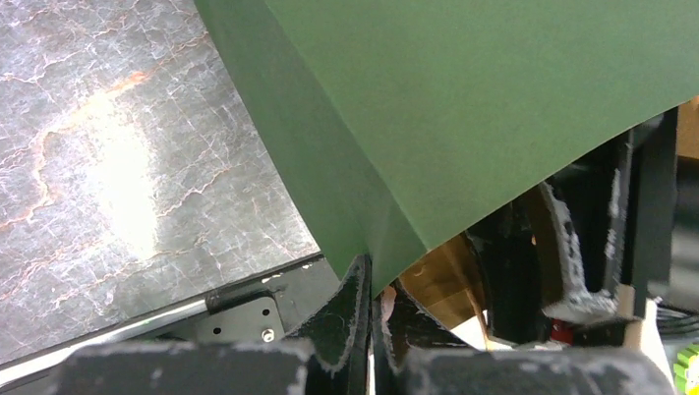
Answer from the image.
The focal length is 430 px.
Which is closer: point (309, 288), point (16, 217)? point (16, 217)
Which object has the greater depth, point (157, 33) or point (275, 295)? point (275, 295)
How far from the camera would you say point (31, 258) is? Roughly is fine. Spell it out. two hundred ninety-nine millimetres
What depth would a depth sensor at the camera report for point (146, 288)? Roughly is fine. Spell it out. three hundred thirty millimetres
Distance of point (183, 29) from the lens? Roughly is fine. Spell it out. two hundred ninety-nine millimetres
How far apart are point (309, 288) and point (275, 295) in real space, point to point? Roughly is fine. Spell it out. twenty-nine millimetres
